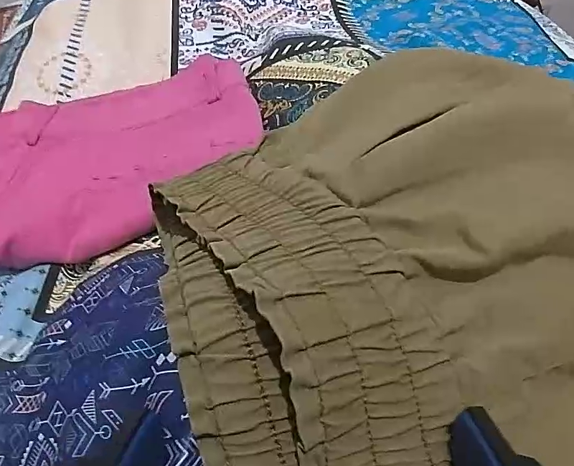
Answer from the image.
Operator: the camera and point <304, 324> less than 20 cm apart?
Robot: Yes.
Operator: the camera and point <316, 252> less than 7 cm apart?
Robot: No.
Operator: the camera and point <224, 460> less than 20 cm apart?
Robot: Yes.
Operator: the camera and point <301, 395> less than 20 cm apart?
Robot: Yes.
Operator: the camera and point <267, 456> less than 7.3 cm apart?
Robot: No.
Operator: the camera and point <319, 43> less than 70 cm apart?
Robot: Yes.
